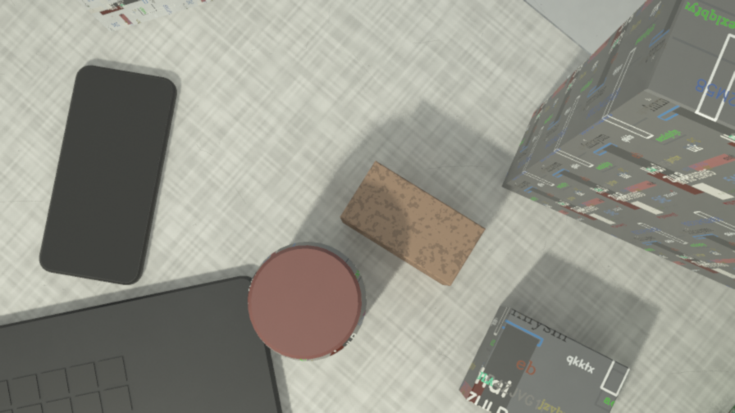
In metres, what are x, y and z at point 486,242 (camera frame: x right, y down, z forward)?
(0.080, 0.024, 0.557)

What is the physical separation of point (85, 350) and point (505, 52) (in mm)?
343

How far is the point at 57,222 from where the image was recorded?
1.804 ft

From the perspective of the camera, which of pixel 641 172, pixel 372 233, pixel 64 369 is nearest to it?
pixel 641 172

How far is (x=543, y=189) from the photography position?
50.6cm

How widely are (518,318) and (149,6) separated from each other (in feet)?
1.022

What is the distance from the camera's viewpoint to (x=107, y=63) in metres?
0.567

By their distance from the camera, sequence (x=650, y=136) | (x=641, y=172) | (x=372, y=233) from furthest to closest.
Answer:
(x=372, y=233) > (x=641, y=172) > (x=650, y=136)

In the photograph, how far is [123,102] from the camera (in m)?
0.557

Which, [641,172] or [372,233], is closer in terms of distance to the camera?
[641,172]

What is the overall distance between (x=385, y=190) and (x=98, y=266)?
200mm

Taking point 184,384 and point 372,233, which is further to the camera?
point 184,384

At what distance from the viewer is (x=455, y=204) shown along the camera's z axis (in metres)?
0.559

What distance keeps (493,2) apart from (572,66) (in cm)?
7.0

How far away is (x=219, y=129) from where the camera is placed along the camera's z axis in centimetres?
56.3

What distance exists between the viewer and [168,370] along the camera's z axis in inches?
21.17

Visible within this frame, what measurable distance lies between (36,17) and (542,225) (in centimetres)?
37.4

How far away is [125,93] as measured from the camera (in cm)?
55.7

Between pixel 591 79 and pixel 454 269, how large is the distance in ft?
0.521

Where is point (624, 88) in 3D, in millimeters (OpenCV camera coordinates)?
(94, -43, 301)

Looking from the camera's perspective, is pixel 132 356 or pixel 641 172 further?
pixel 132 356

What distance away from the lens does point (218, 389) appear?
53.7 cm

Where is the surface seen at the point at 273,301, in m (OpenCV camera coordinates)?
(-0.051, 0.052, 0.451)
